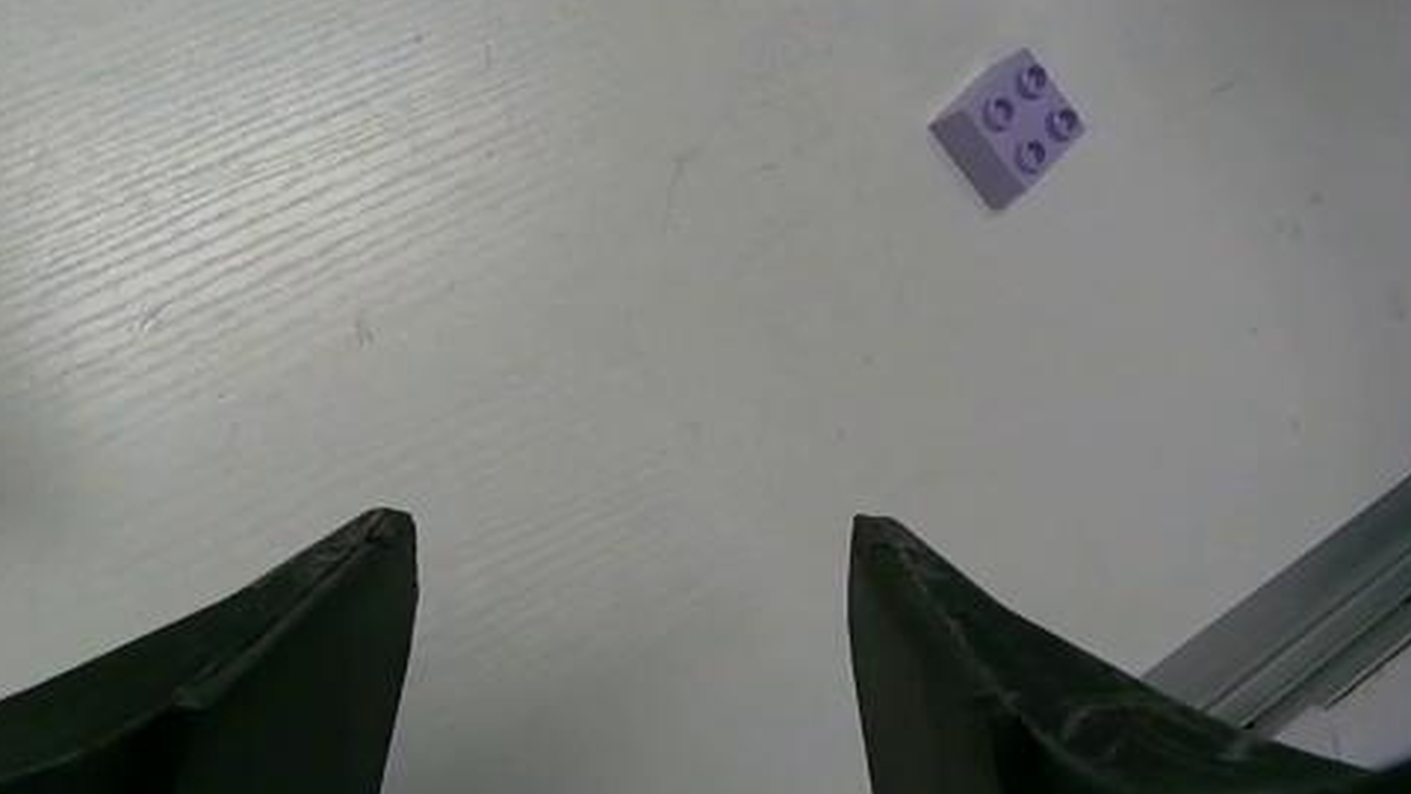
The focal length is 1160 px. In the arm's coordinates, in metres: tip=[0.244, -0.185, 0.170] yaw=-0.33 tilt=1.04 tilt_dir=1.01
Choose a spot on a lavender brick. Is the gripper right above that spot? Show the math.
Lavender brick: pixel (1016, 119)
Spot straight below the gripper: (424, 536)
Offset right in the image ~ 0.165 m
Offset up in the image ~ 0.123 m
Image right, in the arm's axes = (cos(yaw), sin(yaw)) = (cos(-0.33), sin(-0.33)) = (0.946, -0.324)
Image up, in the arm's axes = (-sin(yaw), cos(yaw)) = (0.324, 0.946)
Move = offset right * image right + offset up * image up = 0.165 * (0.946, -0.324) + 0.123 * (0.324, 0.946) = (0.196, 0.063) m
Goal = tip + move = (0.244, -0.185) + (0.196, 0.063) = (0.440, -0.122) m
Length of the move = sqrt(0.196**2 + 0.063**2) = 0.206 m
Lined up (within 0.02 m)? 0.206 >= 0.02, so no
